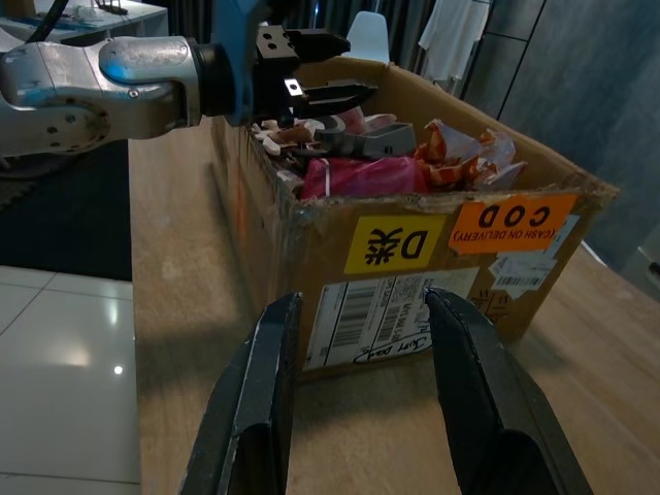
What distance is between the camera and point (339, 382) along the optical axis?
29.8 centimetres

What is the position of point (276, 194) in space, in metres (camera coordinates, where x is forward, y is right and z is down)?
(0.236, -0.030, -0.027)

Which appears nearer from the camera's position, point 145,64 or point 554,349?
point 145,64

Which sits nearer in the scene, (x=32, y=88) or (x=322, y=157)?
(x=32, y=88)

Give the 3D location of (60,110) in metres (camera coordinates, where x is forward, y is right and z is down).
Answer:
(0.229, -0.149, -0.073)

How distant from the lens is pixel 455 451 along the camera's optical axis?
3.14 inches

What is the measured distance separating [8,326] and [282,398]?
1.349 metres

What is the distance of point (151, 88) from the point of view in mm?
247

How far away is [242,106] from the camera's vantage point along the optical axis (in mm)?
268

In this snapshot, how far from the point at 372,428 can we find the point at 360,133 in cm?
24.1

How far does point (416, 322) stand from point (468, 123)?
213mm

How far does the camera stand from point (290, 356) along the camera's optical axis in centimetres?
8.4

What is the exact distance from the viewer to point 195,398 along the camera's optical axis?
0.275m

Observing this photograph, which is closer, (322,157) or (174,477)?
(174,477)

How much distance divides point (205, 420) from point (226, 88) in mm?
242

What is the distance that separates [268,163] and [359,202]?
7.4cm

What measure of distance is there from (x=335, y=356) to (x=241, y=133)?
0.621 feet

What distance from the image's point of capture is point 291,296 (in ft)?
0.322

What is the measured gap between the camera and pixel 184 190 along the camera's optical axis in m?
0.504

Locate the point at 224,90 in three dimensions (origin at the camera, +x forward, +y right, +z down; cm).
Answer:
(26.5, -6.8, -9.7)

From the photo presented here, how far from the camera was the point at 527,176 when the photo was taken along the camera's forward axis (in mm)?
324
